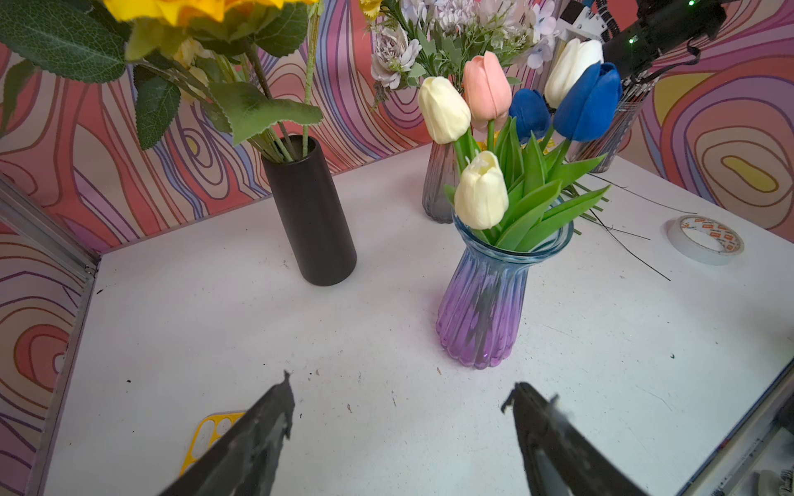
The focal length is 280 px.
<question>Viewed upside down, would the pink tulip seen at (x=486, y=87) look higher in the photo than the purple vase seen at (x=478, y=321)?</question>
<answer>No</answer>
<question>As the camera sees it, are both 'the gripper isn't left of the pink tulip seen at (x=486, y=87)' and 'the pink tulip seen at (x=486, y=87) isn't right of the gripper' true?</question>
<answer>No</answer>
<question>Lowering the maximum range of a depth filter until one of the pink tulip seen at (x=486, y=87) or the purple vase seen at (x=478, y=321) is dropped, which goes first?</question>
<answer>The purple vase</answer>
